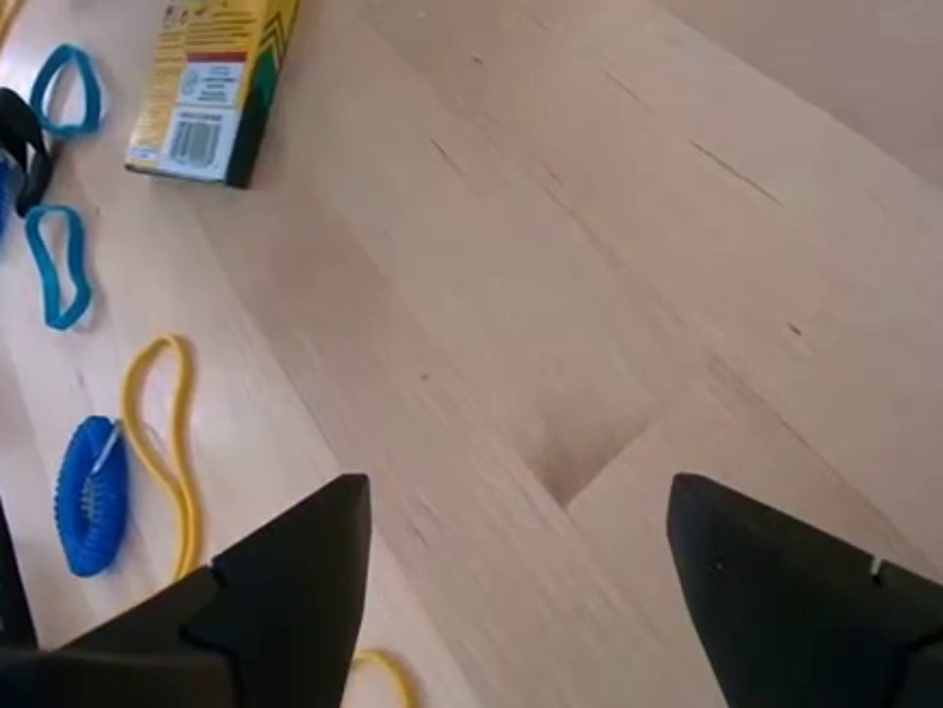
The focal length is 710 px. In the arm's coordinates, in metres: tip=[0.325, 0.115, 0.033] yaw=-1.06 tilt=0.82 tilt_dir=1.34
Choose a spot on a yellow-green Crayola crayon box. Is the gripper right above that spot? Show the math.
Yellow-green Crayola crayon box: at (221, 42)
Going straight down, the gripper lands at: (655, 503)
Gap right in the image ≈ -0.147 m
Gap up in the image ≈ 0.161 m
Image right, in the arm's axes = (cos(yaw), sin(yaw)) = (cos(-1.06), sin(-1.06)) = (0.489, -0.872)
Image up, in the arm's axes = (-sin(yaw), cos(yaw)) = (0.872, 0.489)
Move = gap right * image right + gap up * image up = -0.147 * (0.489, -0.872) + 0.161 * (0.872, 0.489) = (0.069, 0.207) m
Goal = tip + move = (0.325, 0.115) + (0.069, 0.207) = (0.394, 0.322) m
Length of the move = sqrt(0.069^2 + 0.207^2) = 0.218 m
Lined up (within 0.02 m)? 0.218 >= 0.02, so no
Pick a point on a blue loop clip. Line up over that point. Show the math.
Blue loop clip: at (68, 55)
Going straight down, the gripper lands at: (655, 503)
Gap right in the image ≈ -0.290 m
Gap up in the image ≈ 0.219 m
Image right, in the arm's axes = (cos(yaw), sin(yaw)) = (cos(-1.06), sin(-1.06)) = (0.489, -0.872)
Image up, in the arm's axes = (-sin(yaw), cos(yaw)) = (0.872, 0.489)
Move = gap right * image right + gap up * image up = -0.290 * (0.489, -0.872) + 0.219 * (0.872, 0.489) = (0.049, 0.360) m
Goal = tip + move = (0.325, 0.115) + (0.049, 0.360) = (0.374, 0.475) m
Length of the move = sqrt(0.049^2 + 0.360^2) = 0.363 m
Already lined up (within 0.02 m)? 0.363 >= 0.02, so no
